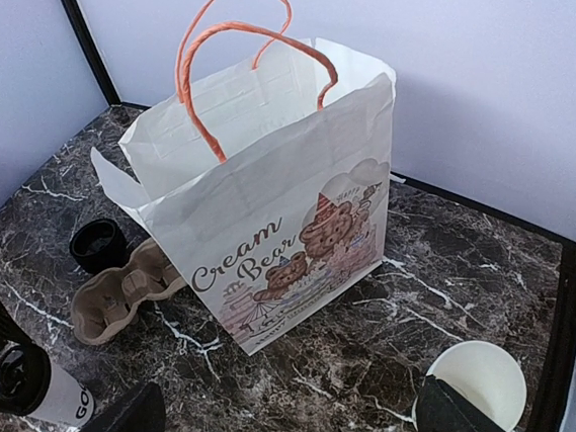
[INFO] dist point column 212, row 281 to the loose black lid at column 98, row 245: 34.6cm
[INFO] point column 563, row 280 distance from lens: 38.8cm
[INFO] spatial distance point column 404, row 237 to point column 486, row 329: 17.2cm
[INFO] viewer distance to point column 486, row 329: 36.3cm
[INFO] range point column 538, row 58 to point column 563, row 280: 31.0cm
